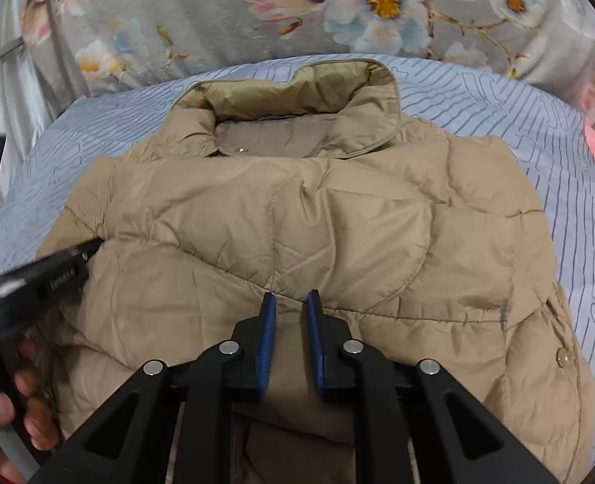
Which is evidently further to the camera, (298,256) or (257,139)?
(257,139)

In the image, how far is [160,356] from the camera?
0.11 m

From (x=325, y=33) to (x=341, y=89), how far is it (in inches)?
10.72

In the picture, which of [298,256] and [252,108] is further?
[252,108]

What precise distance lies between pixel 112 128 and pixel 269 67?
0.35 meters

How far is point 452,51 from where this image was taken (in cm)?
34.1

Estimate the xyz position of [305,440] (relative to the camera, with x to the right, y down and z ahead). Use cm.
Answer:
(0.4, 8.7, 8.6)

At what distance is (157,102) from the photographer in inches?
16.70

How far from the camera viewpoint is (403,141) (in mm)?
191

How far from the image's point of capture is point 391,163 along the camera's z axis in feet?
0.56

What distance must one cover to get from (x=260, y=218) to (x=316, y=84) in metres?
0.20

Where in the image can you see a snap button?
(563, 354)

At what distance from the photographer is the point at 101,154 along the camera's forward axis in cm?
34.7

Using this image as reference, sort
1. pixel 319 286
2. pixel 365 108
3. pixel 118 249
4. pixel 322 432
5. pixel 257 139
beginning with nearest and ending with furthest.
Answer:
pixel 322 432 → pixel 319 286 → pixel 118 249 → pixel 365 108 → pixel 257 139

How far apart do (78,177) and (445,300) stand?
0.53m

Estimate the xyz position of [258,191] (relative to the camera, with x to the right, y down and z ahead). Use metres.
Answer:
(-0.022, -0.028, 0.140)

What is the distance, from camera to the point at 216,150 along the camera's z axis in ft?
0.72

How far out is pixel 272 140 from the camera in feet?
0.84

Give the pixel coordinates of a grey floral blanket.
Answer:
(194, 17)
